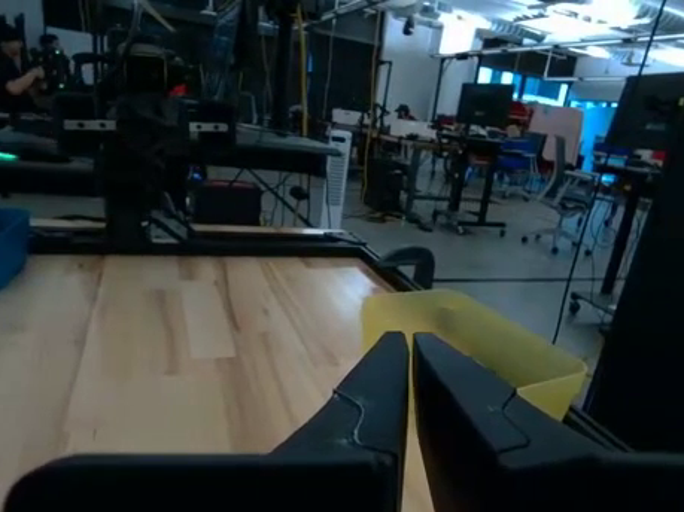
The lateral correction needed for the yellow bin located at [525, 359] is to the right.
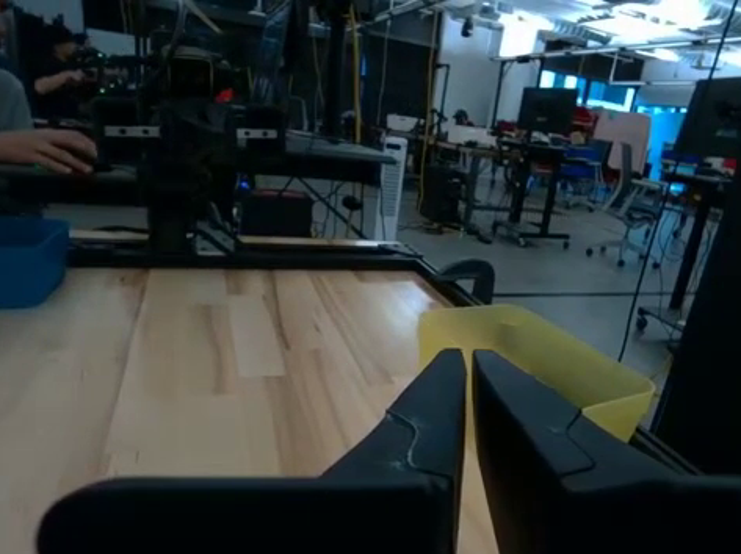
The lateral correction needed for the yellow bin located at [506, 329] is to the right.
